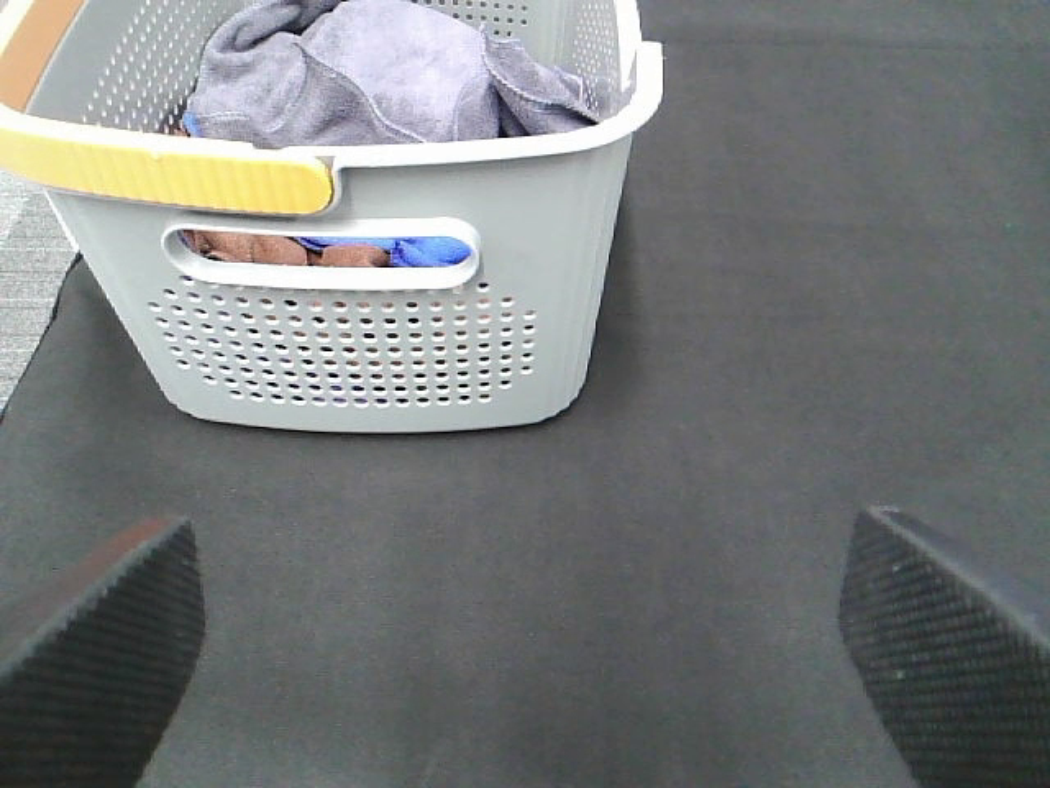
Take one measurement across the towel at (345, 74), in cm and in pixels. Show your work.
True span ≈ 23.8 cm
Edge pixels: (199, 74), (573, 74)
Span in the image = 573 - 199 = 374 px
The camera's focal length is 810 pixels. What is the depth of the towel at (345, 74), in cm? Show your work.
Distance from the camera = focal length · true span / span in the image = 810 · 23.8 / 374 = 51.5 cm
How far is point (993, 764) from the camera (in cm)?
8.8
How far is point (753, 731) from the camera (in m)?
0.342
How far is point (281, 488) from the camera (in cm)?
41.0
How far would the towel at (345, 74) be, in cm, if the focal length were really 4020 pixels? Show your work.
Distance from the camera = focal length · true span / span in the image = 4020 · 23.8 / 374 = 255.8 cm
